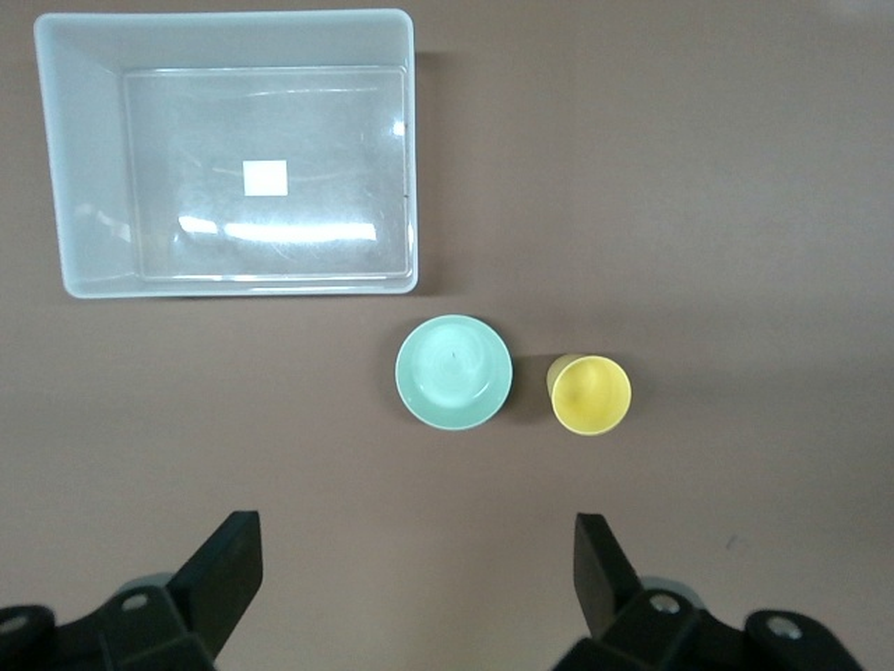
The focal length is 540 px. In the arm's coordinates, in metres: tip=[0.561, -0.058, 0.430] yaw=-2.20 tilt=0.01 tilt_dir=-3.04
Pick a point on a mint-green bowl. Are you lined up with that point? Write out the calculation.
Mint-green bowl: at (454, 362)
Where the gripper would land: (440, 360)
Error right in the picture: about 0.017 m
Error up in the picture: about -0.003 m
Picture right, in the arm's axes = (cos(yaw), sin(yaw)) = (cos(-2.20), sin(-2.20)) = (-0.589, -0.808)
Picture up, in the arm's axes = (-sin(yaw), cos(yaw)) = (0.808, -0.589)
Move = error right * picture right + error up * picture up = 0.017 * (-0.589, -0.808) + (-0.003) * (0.808, -0.589) = (-0.012, -0.012) m
Target = tip + move = (0.561, -0.058) + (-0.012, -0.012) = (0.549, -0.070) m
Length of the move = sqrt((-0.012)^2 + (-0.012)^2) = 0.017 m
Lined up (within 0.02 m)? 0.017 < 0.02, so yes
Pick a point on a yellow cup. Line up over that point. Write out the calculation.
Yellow cup: at (588, 385)
Where the gripper would land: (440, 360)
Error right in the picture: about 0.154 m
Error up in the picture: about -0.024 m
Picture right, in the arm's axes = (cos(yaw), sin(yaw)) = (cos(-2.20), sin(-2.20)) = (-0.589, -0.808)
Picture up, in the arm's axes = (-sin(yaw), cos(yaw)) = (0.808, -0.589)
Move = error right * picture right + error up * picture up = 0.154 * (-0.589, -0.808) + (-0.024) * (0.808, -0.589) = (-0.110, -0.110) m
Target = tip + move = (0.561, -0.058) + (-0.110, -0.110) = (0.451, -0.168) m
Length of the move = sqrt((-0.110)^2 + (-0.110)^2) = 0.156 m
Lined up before moving (within 0.02 m)? 0.156 >= 0.02, so no
